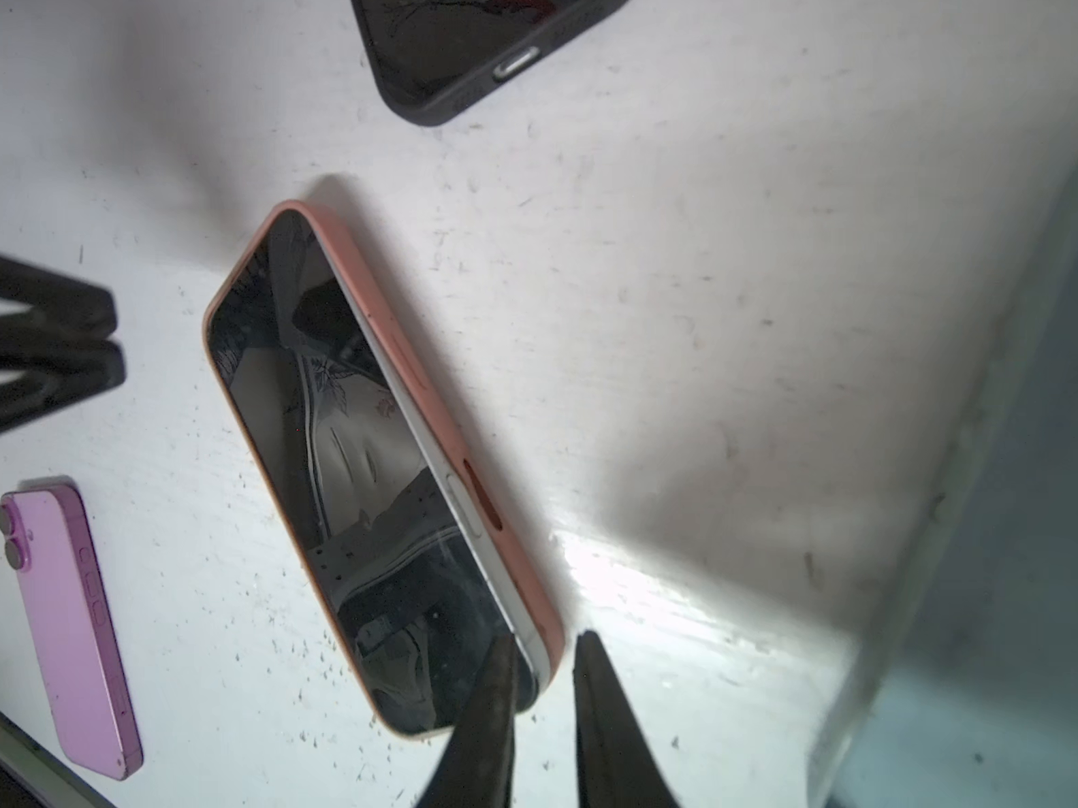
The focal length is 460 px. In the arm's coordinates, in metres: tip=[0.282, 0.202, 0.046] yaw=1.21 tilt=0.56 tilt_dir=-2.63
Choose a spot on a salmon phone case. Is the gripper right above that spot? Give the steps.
Salmon phone case: at (381, 327)
Spot straight below the gripper: (594, 576)
Gap right in the picture: about -0.058 m
Gap up in the picture: about 0.064 m
Picture right, in the arm's axes = (cos(yaw), sin(yaw)) = (cos(1.21), sin(1.21)) = (0.353, 0.936)
Picture up, in the arm's axes = (-sin(yaw), cos(yaw)) = (-0.936, 0.353)
Move = gap right * picture right + gap up * picture up = -0.058 * (0.353, 0.936) + 0.064 * (-0.936, 0.353) = (-0.080, -0.032) m
Goal = tip + move = (0.282, 0.202) + (-0.080, -0.032) = (0.202, 0.170) m
Length of the move = sqrt((-0.080)^2 + (-0.032)^2) = 0.086 m
Lined up (within 0.02 m)? 0.086 >= 0.02, so no
